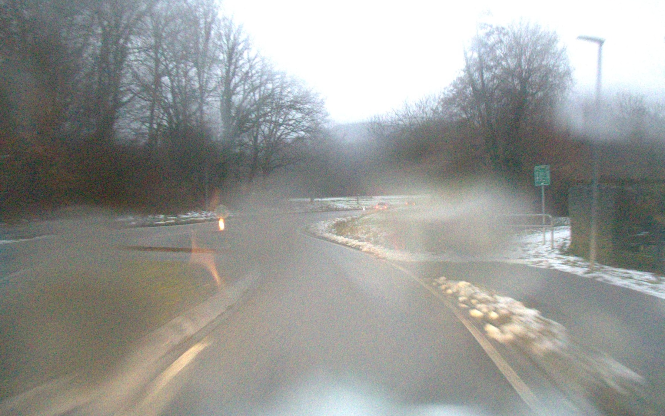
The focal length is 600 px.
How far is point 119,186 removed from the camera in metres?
44.2

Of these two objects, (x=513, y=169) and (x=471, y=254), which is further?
(x=513, y=169)

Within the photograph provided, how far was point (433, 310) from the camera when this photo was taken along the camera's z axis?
913 cm

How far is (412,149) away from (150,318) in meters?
52.1

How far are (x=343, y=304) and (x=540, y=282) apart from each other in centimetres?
476

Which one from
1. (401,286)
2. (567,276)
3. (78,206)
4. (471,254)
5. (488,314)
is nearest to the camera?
(488,314)

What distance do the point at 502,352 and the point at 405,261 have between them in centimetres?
1128

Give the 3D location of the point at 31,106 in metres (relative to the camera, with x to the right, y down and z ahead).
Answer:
(-15.13, -4.85, 30.22)

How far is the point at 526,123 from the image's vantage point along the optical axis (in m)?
34.6

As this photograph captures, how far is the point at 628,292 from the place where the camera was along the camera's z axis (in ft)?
33.6

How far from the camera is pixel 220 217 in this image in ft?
91.7

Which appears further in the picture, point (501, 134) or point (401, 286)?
point (501, 134)

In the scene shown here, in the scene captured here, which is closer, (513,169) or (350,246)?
(350,246)

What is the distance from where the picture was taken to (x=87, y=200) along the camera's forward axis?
3650cm

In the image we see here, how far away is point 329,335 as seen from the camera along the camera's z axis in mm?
7251

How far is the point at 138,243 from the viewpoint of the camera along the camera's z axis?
1873 cm

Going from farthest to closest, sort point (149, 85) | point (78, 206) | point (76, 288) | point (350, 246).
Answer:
point (149, 85)
point (78, 206)
point (350, 246)
point (76, 288)

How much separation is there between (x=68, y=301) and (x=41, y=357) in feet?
10.3

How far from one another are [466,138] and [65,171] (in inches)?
1034

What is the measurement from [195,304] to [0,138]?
25.4 meters

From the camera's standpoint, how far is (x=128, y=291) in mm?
9140

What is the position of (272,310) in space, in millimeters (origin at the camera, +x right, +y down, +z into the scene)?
(-861, 1414, 8674)

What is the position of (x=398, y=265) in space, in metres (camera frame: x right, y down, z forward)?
(1.80, 1.50, 16.45)
